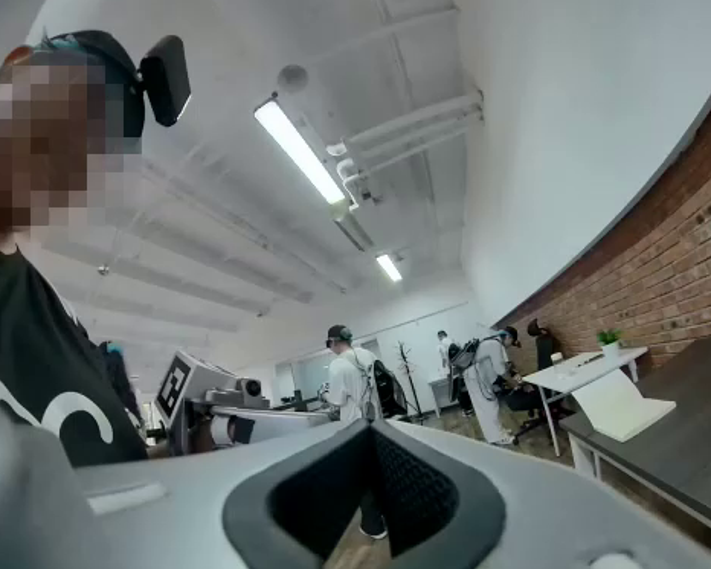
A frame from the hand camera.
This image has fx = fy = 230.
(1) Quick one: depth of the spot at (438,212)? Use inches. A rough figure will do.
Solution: approximately 121 inches
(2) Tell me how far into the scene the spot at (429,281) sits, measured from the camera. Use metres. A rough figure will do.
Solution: approximately 4.69 metres
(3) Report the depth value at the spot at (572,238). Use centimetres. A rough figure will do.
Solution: approximately 103 centimetres
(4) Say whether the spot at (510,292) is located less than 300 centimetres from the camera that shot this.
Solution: yes
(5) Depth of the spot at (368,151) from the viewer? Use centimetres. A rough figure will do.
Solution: approximately 171 centimetres
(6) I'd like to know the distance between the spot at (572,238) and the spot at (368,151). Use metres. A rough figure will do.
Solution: approximately 1.53 metres
